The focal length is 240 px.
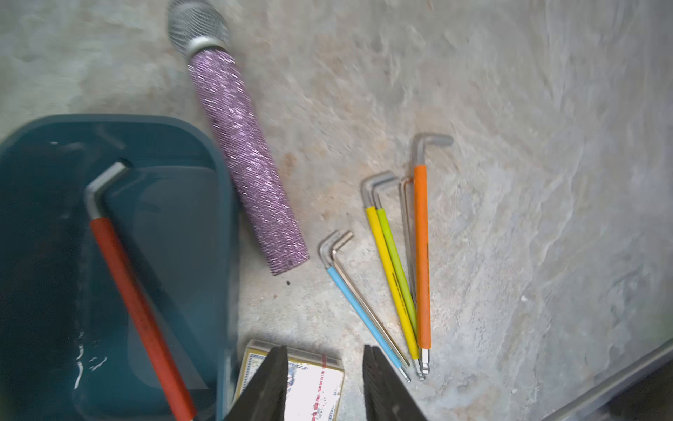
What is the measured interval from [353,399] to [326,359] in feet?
0.15

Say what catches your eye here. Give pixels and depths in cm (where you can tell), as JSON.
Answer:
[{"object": "purple glitter microphone", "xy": [247, 164], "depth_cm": 19.3}, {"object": "small card box", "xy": [312, 386], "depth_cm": 19.8}, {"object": "desktop", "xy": [545, 183], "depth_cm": 24.5}, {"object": "storage box", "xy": [204, 146]}, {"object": "orange hex key", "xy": [421, 255], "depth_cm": 22.1}, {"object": "blue hex key", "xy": [363, 316], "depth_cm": 21.9}]

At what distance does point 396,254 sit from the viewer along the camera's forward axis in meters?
0.23

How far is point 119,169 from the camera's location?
0.21 metres

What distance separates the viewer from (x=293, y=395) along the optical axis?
196 millimetres

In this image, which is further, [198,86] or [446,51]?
[446,51]

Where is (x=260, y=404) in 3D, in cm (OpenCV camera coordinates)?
(-1.8, 4.6, 6.2)

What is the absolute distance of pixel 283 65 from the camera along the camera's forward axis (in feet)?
0.78

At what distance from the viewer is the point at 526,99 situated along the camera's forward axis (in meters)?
0.25

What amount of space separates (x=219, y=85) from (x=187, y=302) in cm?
17.9

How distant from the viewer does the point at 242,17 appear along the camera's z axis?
238 mm

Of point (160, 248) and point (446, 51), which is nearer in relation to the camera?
point (160, 248)

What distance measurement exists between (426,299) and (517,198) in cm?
14.0

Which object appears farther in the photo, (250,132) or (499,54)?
(499,54)

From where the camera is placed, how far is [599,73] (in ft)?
0.85

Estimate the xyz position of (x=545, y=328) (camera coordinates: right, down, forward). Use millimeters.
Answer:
(214, 103, 232)

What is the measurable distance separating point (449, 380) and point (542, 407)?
0.10 meters

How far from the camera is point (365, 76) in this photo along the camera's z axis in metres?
0.24
